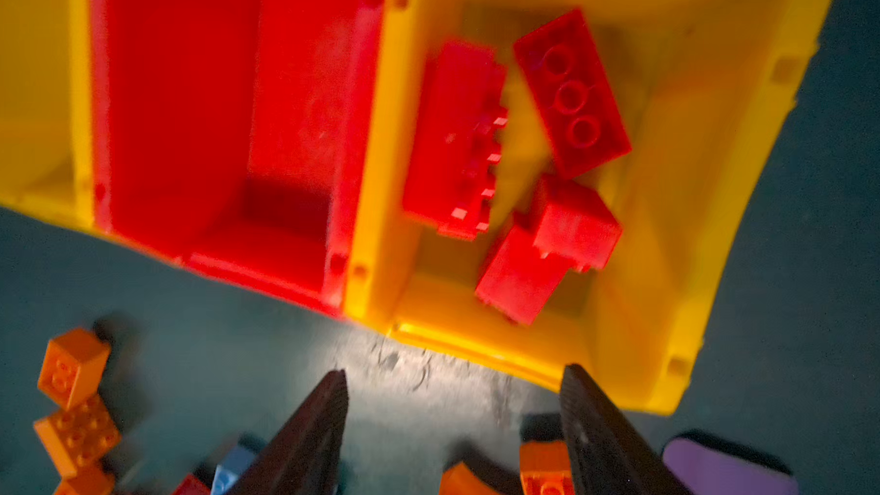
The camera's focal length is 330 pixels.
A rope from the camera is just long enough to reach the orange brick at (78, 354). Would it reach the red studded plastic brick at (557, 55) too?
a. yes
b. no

a

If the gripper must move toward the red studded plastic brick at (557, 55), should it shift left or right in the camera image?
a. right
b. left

a

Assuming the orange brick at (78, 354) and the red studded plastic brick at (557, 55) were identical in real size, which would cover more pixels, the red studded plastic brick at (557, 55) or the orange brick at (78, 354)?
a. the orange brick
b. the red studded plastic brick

b

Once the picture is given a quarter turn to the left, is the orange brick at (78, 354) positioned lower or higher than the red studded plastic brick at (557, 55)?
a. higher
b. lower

b

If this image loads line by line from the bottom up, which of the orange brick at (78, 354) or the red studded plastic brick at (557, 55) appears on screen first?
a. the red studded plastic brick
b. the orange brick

b

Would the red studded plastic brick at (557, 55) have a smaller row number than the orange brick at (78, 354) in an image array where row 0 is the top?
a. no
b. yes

b

